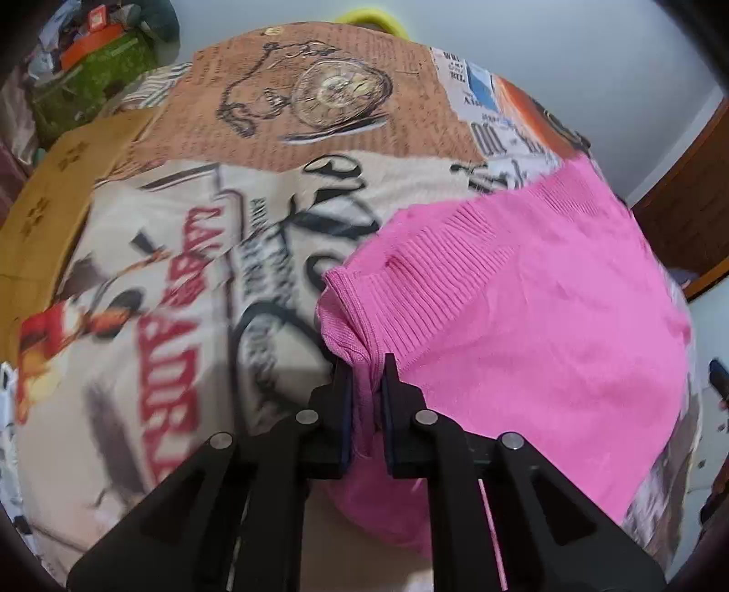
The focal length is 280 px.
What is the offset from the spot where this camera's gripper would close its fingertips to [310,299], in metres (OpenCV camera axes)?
(-0.031, -0.032, 0.025)

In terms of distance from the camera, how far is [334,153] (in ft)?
0.786

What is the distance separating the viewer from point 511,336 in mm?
118

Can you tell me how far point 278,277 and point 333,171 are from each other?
11.5cm

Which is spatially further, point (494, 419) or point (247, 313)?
point (247, 313)

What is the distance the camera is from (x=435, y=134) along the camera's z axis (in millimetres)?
260

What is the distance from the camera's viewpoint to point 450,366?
11.2 cm

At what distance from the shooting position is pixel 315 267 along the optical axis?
6.54 inches

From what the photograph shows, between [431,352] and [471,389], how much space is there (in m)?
0.024

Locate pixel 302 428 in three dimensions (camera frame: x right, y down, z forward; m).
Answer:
(-0.018, 0.038, 0.071)

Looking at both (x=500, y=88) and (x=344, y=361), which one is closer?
(x=344, y=361)

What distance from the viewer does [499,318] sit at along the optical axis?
0.123 metres

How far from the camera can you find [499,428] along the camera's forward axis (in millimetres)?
98

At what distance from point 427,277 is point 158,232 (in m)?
0.225

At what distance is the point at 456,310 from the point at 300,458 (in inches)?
3.51

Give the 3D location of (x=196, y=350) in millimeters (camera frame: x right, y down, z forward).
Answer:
(-85, 28, 120)

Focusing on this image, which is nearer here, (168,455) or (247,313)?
(168,455)

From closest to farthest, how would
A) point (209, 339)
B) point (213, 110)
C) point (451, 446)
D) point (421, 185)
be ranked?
point (451, 446) → point (209, 339) → point (421, 185) → point (213, 110)

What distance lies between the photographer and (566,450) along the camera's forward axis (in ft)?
0.307

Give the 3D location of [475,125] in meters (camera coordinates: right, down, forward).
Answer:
(0.127, -0.196, 0.265)

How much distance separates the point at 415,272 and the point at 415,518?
4.23 inches

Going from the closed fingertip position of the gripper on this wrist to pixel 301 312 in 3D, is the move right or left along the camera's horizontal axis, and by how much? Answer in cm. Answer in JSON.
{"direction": "left", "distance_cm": 3.5}

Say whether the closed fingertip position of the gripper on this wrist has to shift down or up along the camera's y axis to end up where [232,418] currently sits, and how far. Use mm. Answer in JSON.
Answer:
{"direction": "down", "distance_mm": 20}

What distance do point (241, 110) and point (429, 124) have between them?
224 millimetres

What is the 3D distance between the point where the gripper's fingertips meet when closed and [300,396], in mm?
34

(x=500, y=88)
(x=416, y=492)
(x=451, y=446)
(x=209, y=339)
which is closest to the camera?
(x=451, y=446)

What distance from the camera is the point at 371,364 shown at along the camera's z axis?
0.353 ft
